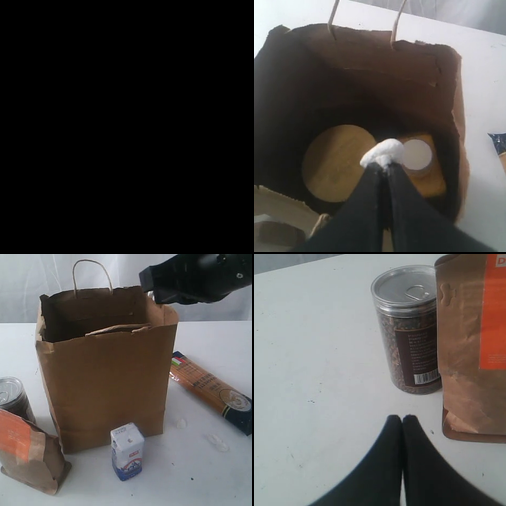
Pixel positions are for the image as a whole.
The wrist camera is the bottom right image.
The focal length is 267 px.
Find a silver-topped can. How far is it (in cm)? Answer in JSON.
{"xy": [407, 326], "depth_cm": 23.8}
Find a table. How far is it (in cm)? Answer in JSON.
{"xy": [290, 380], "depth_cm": 35.7}
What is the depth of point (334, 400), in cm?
32.2
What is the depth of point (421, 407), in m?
0.299
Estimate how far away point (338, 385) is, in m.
0.340
